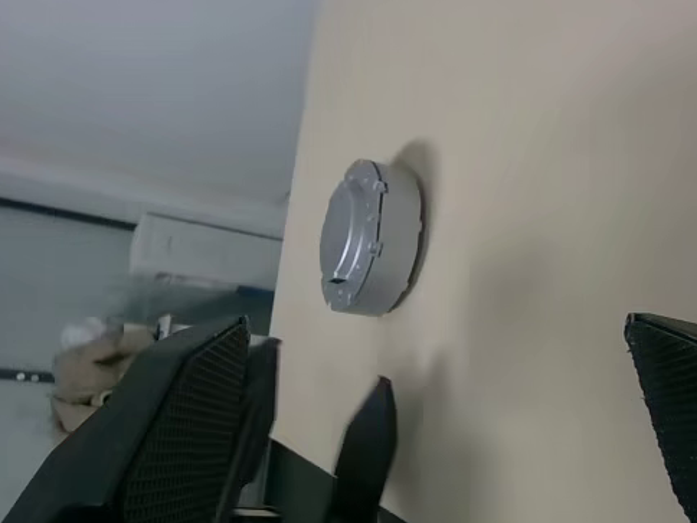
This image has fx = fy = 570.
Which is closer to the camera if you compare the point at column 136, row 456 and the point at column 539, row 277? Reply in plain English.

The point at column 136, row 456 is closest.

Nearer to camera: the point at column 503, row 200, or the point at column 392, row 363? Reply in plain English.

The point at column 503, row 200, it seems.

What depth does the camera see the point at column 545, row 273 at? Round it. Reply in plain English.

About 21 centimetres.

